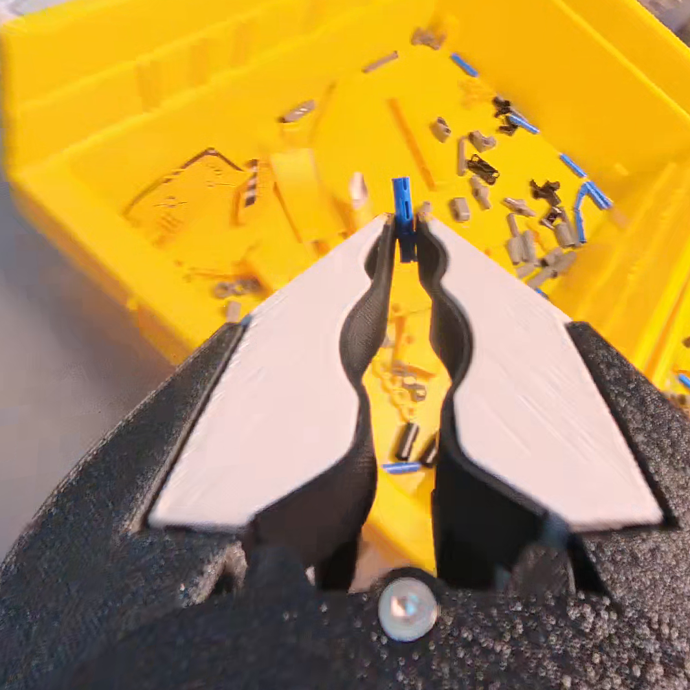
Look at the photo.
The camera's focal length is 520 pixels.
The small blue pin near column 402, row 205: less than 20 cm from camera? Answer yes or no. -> yes
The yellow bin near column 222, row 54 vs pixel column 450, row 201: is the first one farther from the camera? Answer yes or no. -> no
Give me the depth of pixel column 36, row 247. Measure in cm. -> It's roughly 23.7 cm from the lens.
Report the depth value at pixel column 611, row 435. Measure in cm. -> It's about 7.2 cm away.
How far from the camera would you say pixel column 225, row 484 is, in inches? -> Looks like 2.9 in.
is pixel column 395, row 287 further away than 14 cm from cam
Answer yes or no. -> yes
